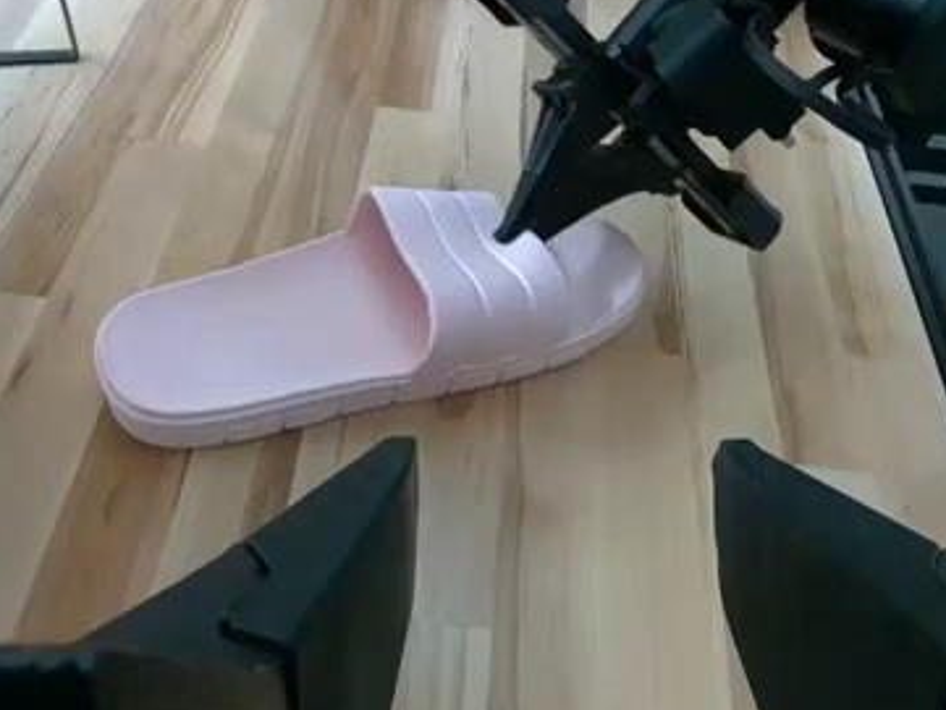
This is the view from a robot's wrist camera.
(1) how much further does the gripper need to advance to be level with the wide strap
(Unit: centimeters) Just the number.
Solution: 25.4
